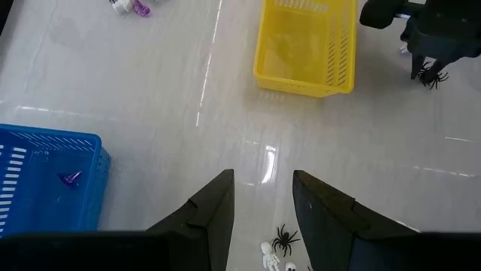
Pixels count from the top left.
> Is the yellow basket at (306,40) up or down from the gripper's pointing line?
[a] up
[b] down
a
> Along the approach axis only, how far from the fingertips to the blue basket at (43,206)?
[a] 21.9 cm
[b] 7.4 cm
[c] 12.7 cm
c
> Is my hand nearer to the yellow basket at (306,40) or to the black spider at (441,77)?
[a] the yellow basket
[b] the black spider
a
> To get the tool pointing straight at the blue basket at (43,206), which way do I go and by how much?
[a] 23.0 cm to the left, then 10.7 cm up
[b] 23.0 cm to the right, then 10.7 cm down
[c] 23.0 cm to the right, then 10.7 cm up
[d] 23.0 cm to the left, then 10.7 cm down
d
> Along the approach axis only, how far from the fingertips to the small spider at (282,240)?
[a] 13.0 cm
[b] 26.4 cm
a
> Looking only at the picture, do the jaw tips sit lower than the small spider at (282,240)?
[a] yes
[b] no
b
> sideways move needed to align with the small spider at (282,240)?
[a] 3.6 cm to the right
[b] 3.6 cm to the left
a
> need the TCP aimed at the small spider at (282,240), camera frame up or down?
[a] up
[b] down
b
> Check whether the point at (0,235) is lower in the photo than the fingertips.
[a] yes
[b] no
a
